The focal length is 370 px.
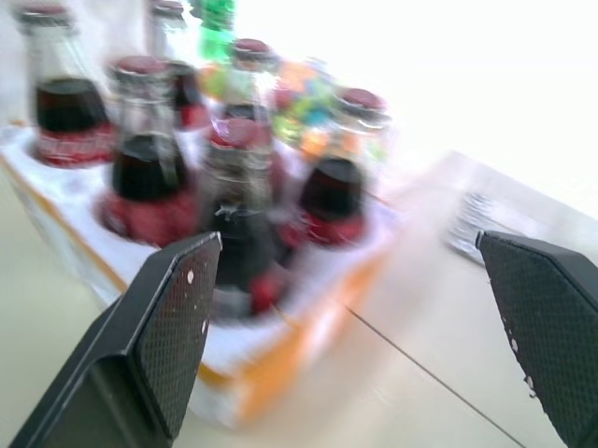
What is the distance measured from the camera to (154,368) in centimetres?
6.2

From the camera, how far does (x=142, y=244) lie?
0.207m

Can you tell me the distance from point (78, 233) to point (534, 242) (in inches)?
8.13

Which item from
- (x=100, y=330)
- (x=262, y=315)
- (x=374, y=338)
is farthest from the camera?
(x=374, y=338)

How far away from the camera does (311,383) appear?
0.862 feet

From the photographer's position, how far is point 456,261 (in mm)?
386

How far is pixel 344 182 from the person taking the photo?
0.220 metres

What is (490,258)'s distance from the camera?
96 mm

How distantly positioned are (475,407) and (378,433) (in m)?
0.082

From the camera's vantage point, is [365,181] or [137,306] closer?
[137,306]

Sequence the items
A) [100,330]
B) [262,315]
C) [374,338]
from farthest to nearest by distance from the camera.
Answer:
1. [374,338]
2. [262,315]
3. [100,330]

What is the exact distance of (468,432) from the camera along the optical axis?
10.10 inches

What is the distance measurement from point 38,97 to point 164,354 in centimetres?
22.7

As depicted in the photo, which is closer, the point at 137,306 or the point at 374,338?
the point at 137,306

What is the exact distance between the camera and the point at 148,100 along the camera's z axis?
0.185m

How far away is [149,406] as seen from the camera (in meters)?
0.062

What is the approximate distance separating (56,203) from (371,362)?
24.2 centimetres

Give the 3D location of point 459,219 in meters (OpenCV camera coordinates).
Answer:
(0.194, -0.004, 0.433)

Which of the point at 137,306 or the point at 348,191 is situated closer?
the point at 137,306

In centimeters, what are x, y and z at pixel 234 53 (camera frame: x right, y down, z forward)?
(-3.6, -10.3, 22.3)

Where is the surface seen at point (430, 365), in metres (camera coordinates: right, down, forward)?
(0.108, 0.114, 0.292)

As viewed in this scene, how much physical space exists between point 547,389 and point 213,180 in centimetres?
13.3

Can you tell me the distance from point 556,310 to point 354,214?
0.167 meters
